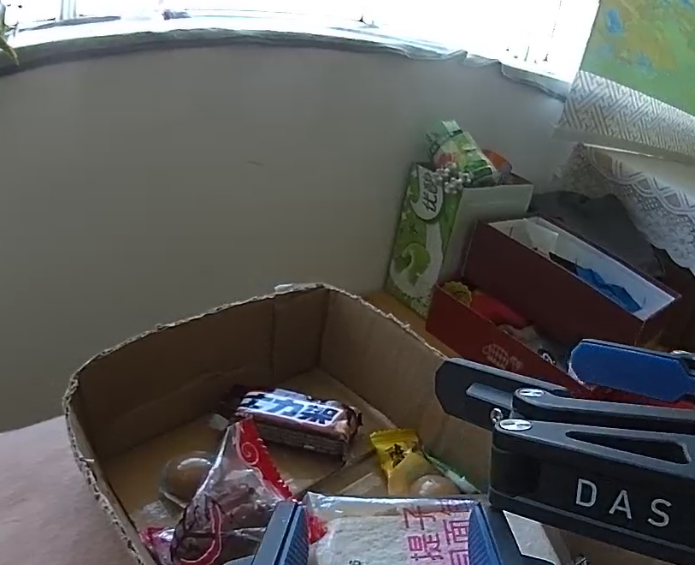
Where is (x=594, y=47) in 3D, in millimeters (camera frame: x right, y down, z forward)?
(468, -489, 891)

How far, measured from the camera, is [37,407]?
25.47 inches

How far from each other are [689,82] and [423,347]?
1.388 meters

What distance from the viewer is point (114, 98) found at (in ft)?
1.791

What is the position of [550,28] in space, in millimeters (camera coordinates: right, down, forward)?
(767, -1050, 1825)

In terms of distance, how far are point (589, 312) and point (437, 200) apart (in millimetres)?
291

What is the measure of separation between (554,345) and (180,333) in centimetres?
62.3

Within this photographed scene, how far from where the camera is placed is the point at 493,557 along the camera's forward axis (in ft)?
0.279

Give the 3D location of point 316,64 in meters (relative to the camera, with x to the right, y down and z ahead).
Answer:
(-0.045, -0.298, 0.673)

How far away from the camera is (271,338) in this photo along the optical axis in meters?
0.304

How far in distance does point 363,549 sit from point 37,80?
1.867 feet

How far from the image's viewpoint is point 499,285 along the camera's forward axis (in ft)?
2.636

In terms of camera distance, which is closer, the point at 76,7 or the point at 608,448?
the point at 608,448

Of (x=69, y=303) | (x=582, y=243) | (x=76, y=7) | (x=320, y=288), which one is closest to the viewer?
(x=320, y=288)

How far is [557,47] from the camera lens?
1.861 meters

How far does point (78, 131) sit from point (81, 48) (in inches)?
3.85

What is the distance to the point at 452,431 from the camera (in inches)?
10.39

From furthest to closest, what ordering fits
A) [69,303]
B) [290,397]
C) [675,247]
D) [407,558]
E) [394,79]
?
[675,247], [394,79], [69,303], [290,397], [407,558]

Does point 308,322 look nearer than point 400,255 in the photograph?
Yes

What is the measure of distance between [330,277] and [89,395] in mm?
661

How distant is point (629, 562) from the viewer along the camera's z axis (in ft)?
0.625

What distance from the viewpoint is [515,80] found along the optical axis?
873 millimetres

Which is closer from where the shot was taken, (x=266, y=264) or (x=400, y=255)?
(x=266, y=264)
